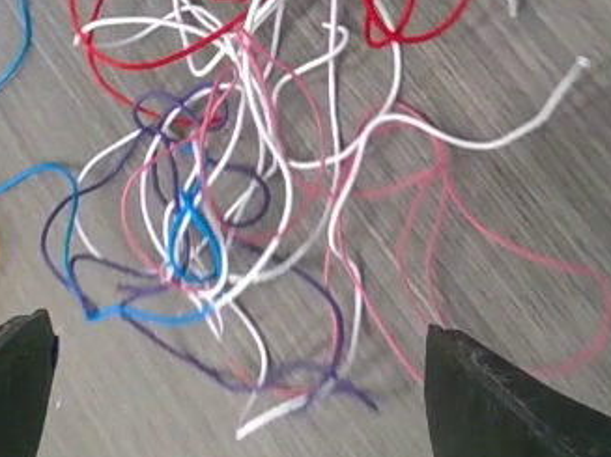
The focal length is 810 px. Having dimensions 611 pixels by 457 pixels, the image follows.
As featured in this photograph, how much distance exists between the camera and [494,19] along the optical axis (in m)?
0.231

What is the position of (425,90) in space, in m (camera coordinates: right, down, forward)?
(0.035, -0.041, 0.243)

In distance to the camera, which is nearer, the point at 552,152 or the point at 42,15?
the point at 552,152

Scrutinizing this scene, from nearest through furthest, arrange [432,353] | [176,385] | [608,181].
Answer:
[432,353]
[608,181]
[176,385]

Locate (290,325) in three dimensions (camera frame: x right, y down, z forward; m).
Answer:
(-0.006, 0.033, 0.273)

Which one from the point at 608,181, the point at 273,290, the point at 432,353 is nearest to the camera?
the point at 432,353

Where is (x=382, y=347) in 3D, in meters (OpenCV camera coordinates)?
(0.024, 0.038, 0.257)

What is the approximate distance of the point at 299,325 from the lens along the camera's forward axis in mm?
271

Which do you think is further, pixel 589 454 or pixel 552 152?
pixel 552 152

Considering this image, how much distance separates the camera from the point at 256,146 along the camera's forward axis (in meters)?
0.272

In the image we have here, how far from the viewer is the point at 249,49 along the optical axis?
10.58 inches

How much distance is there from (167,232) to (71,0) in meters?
0.097

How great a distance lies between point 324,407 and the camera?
269mm

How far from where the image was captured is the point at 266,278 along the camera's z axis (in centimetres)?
27.5

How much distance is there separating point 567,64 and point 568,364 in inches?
3.26

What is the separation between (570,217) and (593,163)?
0.052 ft

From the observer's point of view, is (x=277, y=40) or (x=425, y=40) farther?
(x=277, y=40)

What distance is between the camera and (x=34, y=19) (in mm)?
314

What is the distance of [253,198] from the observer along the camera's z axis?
27.5 centimetres

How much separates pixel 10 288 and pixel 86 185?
0.064 metres

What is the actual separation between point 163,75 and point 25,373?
17.4 centimetres

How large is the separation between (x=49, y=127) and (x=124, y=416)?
11.8 cm

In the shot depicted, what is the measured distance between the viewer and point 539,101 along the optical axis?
228 mm
